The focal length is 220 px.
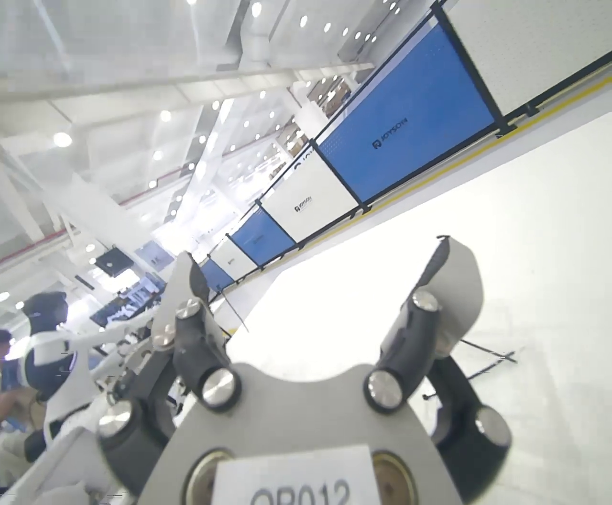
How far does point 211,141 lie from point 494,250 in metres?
5.61

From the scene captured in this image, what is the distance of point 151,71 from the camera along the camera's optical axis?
3188mm

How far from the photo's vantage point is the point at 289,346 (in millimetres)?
446

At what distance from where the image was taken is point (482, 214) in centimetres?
34.5

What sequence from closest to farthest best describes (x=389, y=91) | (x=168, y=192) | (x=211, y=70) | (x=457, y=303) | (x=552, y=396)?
(x=457, y=303) < (x=552, y=396) < (x=389, y=91) < (x=211, y=70) < (x=168, y=192)

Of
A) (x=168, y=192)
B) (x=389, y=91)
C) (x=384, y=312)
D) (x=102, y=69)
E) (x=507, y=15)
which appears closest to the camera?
(x=384, y=312)

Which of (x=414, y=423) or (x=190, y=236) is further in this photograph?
(x=190, y=236)

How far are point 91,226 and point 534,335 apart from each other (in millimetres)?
4250

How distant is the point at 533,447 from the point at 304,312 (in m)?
0.41

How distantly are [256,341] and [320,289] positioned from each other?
8.90 inches

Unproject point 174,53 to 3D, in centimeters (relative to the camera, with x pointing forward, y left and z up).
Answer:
(324.9, 225.5, 279.0)

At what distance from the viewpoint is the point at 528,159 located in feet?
1.25

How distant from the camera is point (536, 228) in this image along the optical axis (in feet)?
0.85

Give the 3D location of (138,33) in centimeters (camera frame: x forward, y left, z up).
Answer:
(276.5, 239.2, 265.1)

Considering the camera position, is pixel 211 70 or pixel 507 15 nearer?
pixel 507 15

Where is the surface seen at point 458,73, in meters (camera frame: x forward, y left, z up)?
(1.291, -0.829, 0.989)

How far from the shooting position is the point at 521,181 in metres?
0.34

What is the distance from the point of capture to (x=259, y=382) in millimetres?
61

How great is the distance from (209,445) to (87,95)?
13.826ft

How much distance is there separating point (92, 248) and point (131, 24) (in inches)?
122.59

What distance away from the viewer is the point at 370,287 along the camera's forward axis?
1.350 ft

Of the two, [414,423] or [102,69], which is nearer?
[414,423]

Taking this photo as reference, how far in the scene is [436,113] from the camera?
56.30 inches
